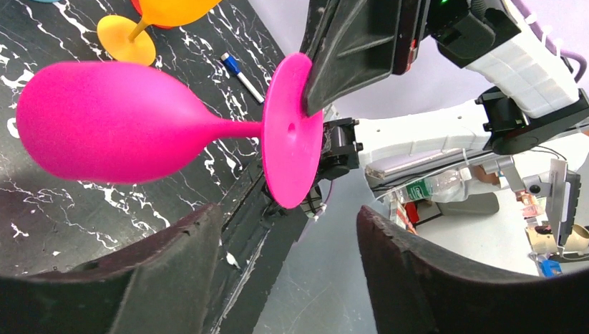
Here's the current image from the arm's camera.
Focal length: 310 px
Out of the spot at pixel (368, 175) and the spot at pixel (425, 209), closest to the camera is the spot at pixel (368, 175).
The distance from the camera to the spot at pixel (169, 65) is 0.45 m.
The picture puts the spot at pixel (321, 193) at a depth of 0.66 m.
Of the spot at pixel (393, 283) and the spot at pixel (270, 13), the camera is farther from the spot at pixel (270, 13).
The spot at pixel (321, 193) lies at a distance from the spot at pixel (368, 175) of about 0.26 m.
